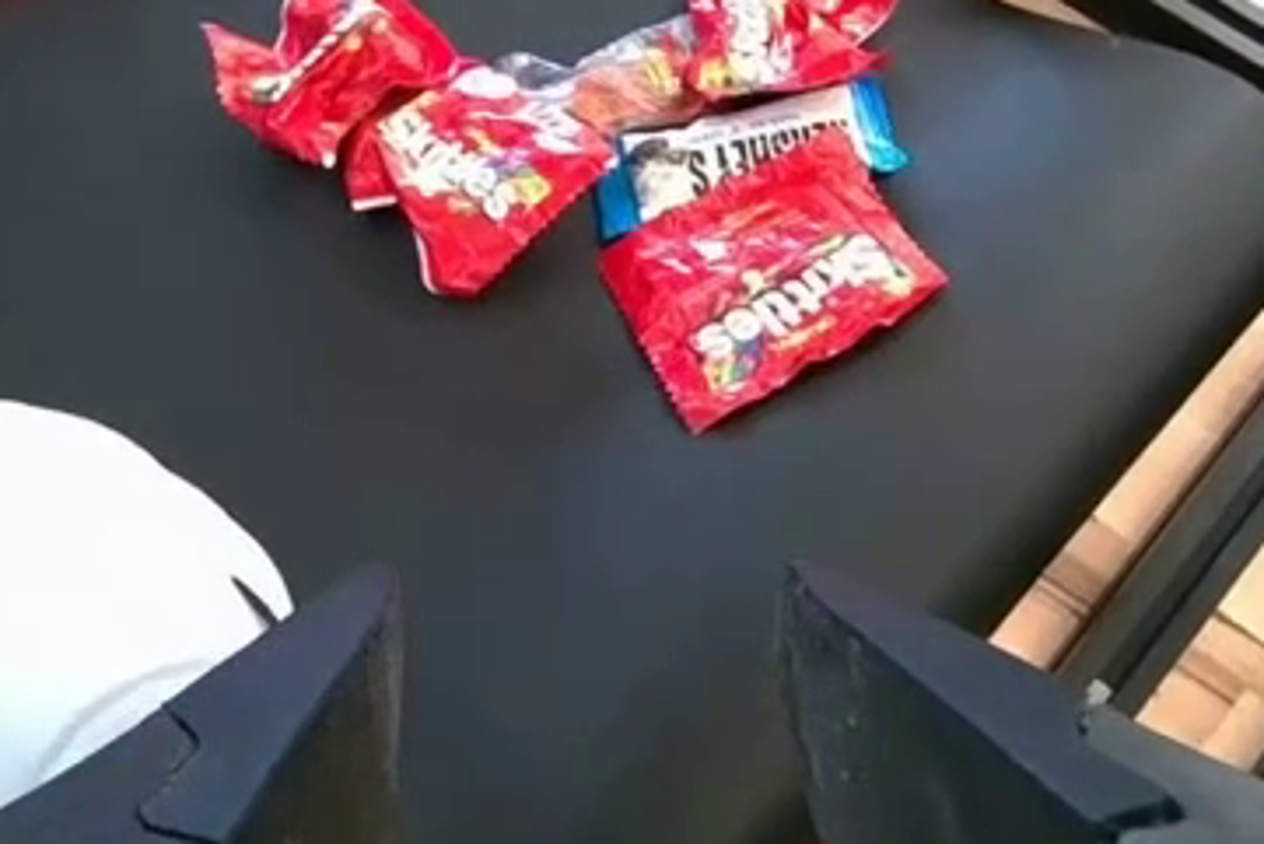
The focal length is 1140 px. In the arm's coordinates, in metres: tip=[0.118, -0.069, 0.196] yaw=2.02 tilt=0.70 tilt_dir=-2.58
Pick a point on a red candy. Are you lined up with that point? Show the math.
Red candy: at (775, 271)
Going straight down, the gripper lands at: (606, 731)
Gap right in the picture ≈ 0.051 m
Gap up in the picture ≈ 0.127 m
Picture right, in the arm's axes = (cos(yaw), sin(yaw)) = (cos(2.02), sin(2.02)) = (-0.434, 0.901)
Picture up, in the arm's axes = (-sin(yaw), cos(yaw)) = (-0.901, -0.434)
Move = gap right × picture right + gap up × picture up = 0.051 × (-0.434, 0.901) + 0.127 × (-0.901, -0.434) = (-0.137, -0.009) m
Target = tip + move = (0.118, -0.069) + (-0.137, -0.009) = (-0.019, -0.078) m
Length of the move = √((-0.137)² + (-0.009)²) = 0.137 m
Lined up (within 0.02 m)? 0.137 ≥ 0.02, so no
